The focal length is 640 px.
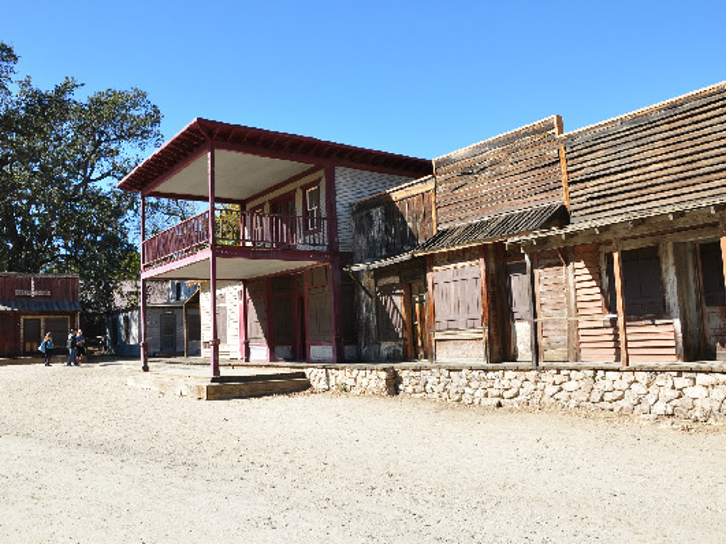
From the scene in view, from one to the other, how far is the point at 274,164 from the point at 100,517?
1318 centimetres

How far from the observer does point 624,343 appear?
34.1 ft

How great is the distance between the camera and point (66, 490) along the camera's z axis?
6.70 metres

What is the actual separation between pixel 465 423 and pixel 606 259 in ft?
13.9

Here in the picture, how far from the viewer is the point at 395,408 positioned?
12.5m

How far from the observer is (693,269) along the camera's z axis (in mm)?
11327

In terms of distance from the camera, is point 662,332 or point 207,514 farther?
point 662,332

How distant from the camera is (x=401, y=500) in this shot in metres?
6.40

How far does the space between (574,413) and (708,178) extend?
4460 millimetres

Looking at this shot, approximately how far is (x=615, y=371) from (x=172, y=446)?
23.2 feet

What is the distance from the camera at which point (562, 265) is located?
12735 millimetres

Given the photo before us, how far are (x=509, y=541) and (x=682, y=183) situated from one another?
320 inches

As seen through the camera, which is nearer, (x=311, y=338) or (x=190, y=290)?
(x=311, y=338)

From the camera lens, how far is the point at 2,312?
98.2 feet

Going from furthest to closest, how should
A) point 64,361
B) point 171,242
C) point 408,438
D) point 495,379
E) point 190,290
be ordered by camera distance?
point 190,290
point 64,361
point 171,242
point 495,379
point 408,438

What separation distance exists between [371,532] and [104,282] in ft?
113

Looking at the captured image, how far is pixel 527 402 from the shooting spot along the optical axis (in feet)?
38.4

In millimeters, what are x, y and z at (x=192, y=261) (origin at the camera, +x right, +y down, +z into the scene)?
(-4380, -264, 16256)

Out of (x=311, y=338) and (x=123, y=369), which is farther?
(x=123, y=369)

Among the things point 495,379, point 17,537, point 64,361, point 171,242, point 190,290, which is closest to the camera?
point 17,537

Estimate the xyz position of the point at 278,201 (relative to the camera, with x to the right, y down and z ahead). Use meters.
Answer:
(-2.68, -2.22, 20.10)

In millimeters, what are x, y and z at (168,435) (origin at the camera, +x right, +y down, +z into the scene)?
(-3136, 2637, 10238)

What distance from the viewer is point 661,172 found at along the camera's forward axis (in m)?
11.3
